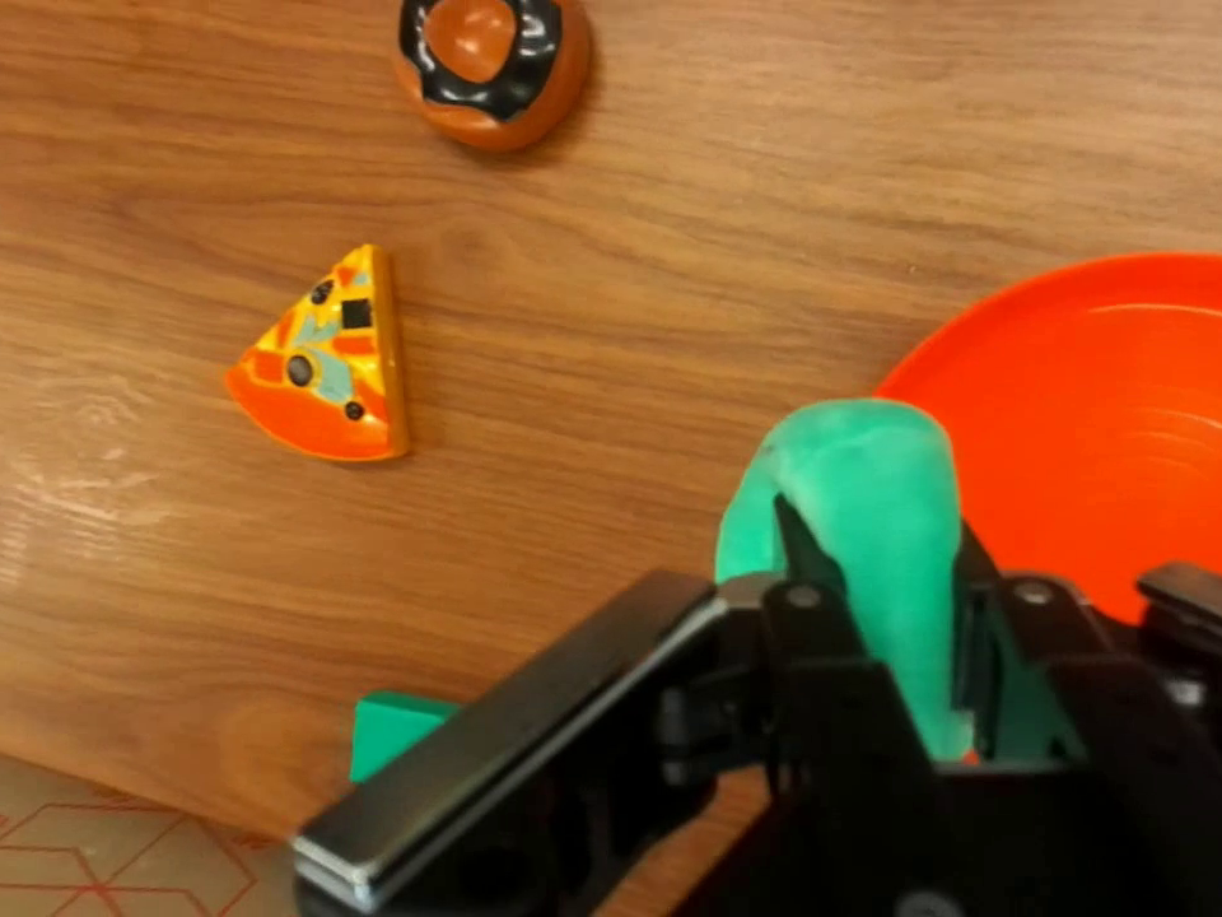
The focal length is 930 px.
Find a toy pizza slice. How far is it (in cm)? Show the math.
Pixel: (316, 380)
Edges: (235, 365), (399, 349)
Size in the image = sqrt((399 - 235)**2 + (365 - 349)**2) = 165 px
Physical size ~ 5.6 cm
Depth = focal length * physical size / size in the image = 930 * 5.6 / 165 = 31.6 cm
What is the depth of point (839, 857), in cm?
7.8
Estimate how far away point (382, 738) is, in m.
0.312
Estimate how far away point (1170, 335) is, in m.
0.276
